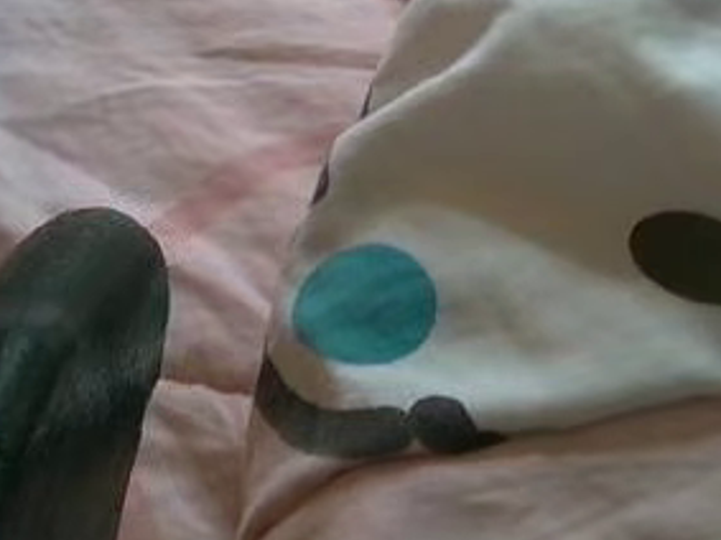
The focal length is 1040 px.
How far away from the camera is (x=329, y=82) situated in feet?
0.858

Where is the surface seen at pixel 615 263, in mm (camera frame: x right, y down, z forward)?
(49, -1, 195)

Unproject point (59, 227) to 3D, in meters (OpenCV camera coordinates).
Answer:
(-0.029, -0.004, 0.099)

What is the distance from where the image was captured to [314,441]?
19.7 centimetres

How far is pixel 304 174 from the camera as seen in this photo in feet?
0.814

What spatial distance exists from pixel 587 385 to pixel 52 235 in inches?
4.76

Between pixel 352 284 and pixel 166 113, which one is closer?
pixel 352 284

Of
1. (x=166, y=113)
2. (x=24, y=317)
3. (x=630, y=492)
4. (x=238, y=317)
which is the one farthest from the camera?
(x=166, y=113)

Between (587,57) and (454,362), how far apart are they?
0.210 ft

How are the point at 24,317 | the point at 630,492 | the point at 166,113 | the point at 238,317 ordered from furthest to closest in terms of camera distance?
the point at 166,113 > the point at 238,317 > the point at 630,492 > the point at 24,317

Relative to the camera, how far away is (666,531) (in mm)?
186

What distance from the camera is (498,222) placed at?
20.1cm

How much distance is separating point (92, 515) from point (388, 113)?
139 mm

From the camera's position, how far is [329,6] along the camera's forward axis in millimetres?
275

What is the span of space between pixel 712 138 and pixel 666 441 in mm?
57

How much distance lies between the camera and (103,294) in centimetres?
8.6

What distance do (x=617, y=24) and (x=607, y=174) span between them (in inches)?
1.20

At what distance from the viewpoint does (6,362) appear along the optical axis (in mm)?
70

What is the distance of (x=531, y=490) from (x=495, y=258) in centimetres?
4.4

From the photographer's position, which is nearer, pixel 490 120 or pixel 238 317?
pixel 490 120

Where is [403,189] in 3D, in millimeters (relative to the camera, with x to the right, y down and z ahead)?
(9, -16, 206)

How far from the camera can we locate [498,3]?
0.206 metres
